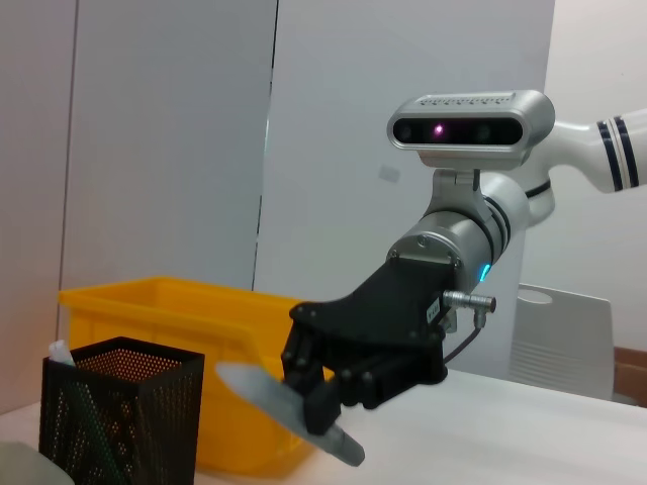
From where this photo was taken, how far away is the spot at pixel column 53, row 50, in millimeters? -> Looks like 562mm.
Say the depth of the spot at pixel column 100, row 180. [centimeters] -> The camera is 63.8cm from the spot at pixel column 100, row 180.
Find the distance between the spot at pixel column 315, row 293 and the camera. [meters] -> About 0.971m from the camera.
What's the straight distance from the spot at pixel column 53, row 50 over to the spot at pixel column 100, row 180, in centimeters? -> I get 13.4cm.
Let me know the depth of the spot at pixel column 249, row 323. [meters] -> Around 0.608m.
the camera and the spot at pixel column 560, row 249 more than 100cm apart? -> Yes
